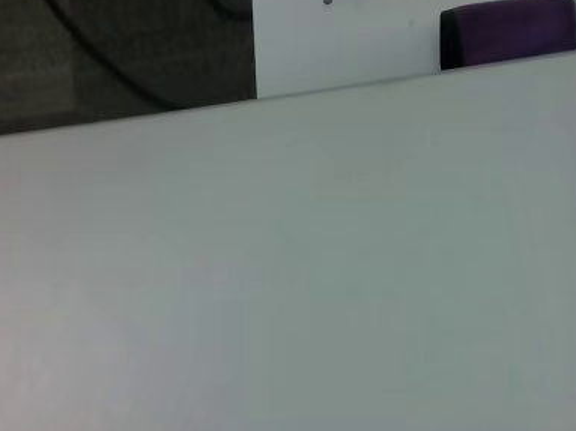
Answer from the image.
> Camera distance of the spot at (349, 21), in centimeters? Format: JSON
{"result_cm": 84.4}
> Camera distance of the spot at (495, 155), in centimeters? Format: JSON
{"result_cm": 24.0}
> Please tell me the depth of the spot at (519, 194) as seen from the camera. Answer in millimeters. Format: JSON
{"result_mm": 236}
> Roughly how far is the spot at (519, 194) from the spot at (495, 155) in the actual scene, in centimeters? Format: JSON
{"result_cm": 1.2}
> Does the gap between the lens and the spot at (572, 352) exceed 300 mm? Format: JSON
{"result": false}
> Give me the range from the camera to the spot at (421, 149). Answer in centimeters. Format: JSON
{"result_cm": 24.6}
